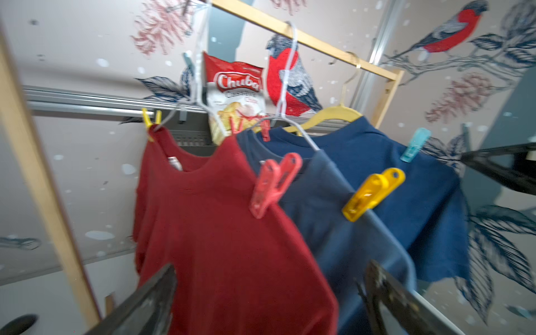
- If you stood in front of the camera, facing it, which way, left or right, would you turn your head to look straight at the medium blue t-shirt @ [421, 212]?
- left
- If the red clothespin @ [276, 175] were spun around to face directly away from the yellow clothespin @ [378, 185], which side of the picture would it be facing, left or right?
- left
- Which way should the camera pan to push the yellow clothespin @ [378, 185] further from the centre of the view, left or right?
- left
